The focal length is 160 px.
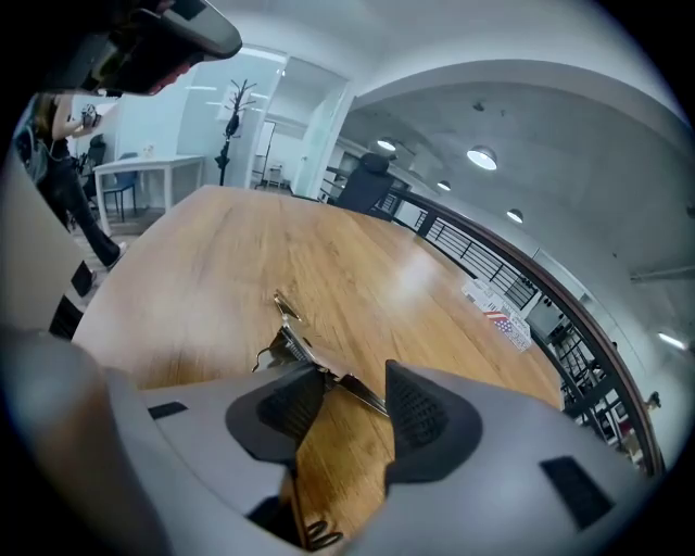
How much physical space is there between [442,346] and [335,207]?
679 millimetres

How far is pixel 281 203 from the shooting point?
49.4 cm

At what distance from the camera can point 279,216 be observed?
39.7cm

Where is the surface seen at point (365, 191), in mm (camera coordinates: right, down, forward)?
(97, -704, 1199)

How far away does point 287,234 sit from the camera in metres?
0.333

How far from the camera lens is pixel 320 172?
240.2 centimetres

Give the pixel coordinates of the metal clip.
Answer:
(299, 345)

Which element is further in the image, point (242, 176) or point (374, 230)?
point (242, 176)

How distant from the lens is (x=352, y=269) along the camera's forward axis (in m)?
0.312

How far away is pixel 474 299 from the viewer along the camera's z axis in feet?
1.398

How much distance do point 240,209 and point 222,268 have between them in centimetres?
26.5

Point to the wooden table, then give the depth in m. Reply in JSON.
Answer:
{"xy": [238, 262], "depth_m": 0.211}

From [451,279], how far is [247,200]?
2.318ft

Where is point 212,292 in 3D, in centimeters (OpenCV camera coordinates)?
(-16.2, 1.3, 15.6)

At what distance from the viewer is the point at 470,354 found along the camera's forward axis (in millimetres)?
238

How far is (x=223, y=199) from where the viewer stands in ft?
1.234

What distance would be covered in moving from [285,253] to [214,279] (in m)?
0.124

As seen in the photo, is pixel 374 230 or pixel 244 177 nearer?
pixel 374 230

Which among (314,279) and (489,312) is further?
(489,312)
